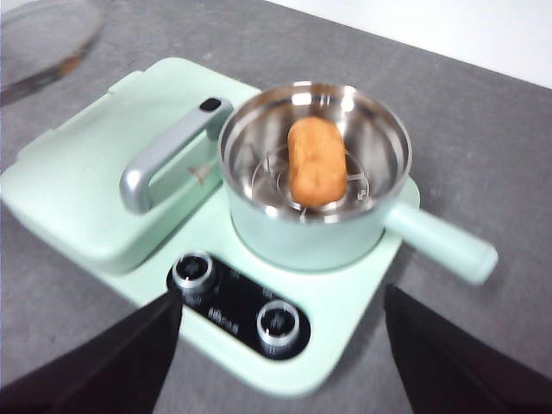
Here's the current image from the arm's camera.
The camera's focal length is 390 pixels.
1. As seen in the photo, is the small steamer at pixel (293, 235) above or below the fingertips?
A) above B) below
A) above
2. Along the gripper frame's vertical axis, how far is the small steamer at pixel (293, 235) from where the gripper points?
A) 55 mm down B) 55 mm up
A) 55 mm down
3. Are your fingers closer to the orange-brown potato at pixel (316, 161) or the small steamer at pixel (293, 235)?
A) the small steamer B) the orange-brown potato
A) the small steamer
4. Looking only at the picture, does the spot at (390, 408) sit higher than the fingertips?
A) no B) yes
A) no
